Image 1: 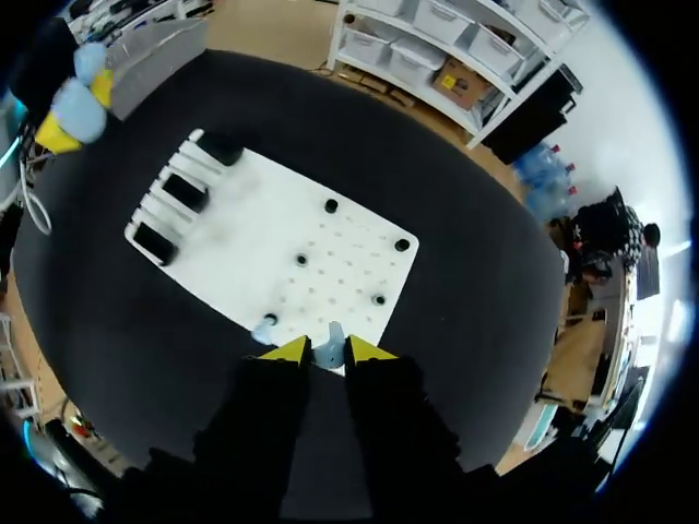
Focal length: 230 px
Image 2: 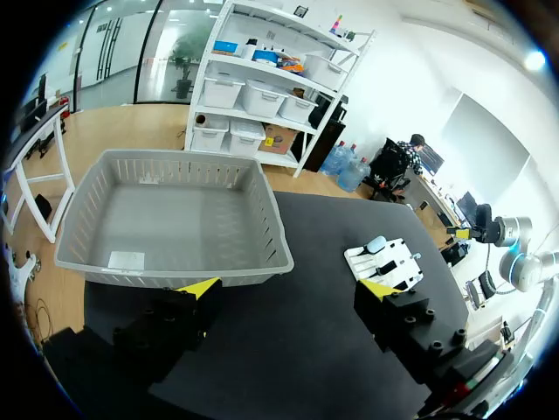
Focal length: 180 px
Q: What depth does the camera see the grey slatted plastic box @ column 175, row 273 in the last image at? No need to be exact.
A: 17 cm
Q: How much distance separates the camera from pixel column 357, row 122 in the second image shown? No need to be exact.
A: 211 cm
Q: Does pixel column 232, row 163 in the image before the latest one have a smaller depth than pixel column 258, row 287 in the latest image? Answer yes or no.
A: yes
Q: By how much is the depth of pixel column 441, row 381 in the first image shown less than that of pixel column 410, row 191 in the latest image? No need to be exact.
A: 231 cm
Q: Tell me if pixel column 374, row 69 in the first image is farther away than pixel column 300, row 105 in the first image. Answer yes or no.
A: yes
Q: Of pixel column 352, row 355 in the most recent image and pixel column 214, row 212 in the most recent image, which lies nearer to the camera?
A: pixel column 352, row 355 in the most recent image
